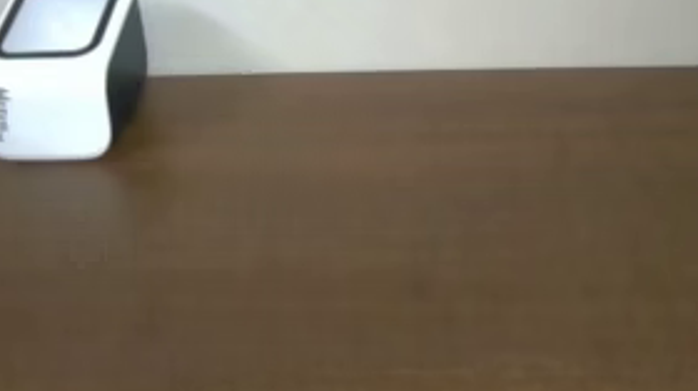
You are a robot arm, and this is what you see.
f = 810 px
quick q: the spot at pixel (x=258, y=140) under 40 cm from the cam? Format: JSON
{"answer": false}

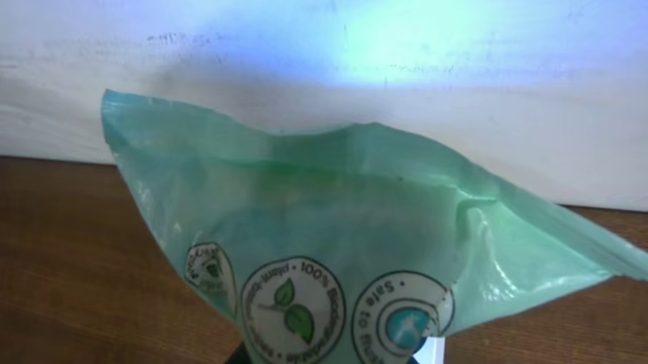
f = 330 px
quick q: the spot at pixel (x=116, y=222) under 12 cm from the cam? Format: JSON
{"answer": false}

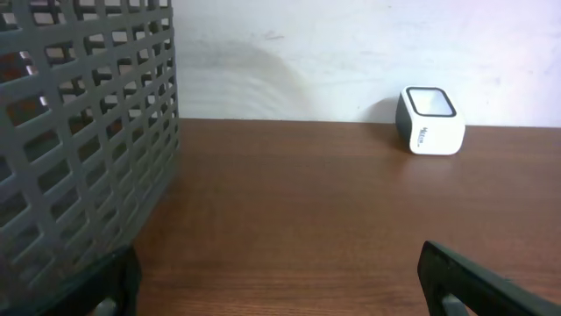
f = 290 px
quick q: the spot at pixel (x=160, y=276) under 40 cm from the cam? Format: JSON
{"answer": true}

